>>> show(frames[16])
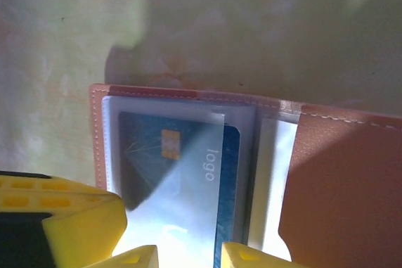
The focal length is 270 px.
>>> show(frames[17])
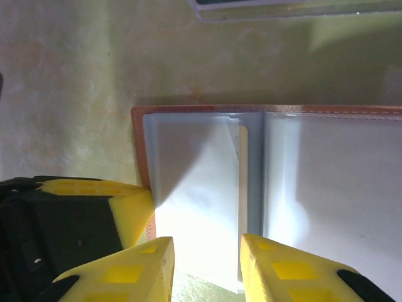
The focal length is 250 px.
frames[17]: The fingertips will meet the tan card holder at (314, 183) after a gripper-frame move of 0.045 m to the right, 0.017 m up and 0.019 m forward.
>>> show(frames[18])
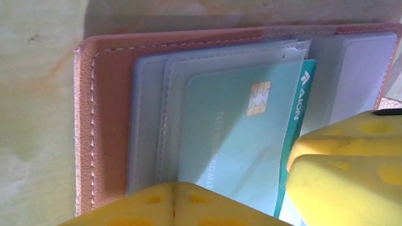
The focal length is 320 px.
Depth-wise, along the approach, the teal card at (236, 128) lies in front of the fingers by 0.011 m.
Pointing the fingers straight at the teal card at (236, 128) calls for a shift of 0.019 m to the right and 0.011 m up.
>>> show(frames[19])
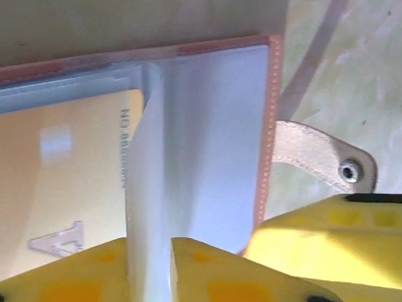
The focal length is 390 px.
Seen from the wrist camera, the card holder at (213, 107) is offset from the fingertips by 0.021 m to the right.
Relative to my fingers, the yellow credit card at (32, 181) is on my left.
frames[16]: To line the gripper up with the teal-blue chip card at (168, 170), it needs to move 0.008 m to the left.
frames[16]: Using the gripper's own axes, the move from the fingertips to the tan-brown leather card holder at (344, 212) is 0.047 m to the right, 0.020 m up and 0.002 m back.
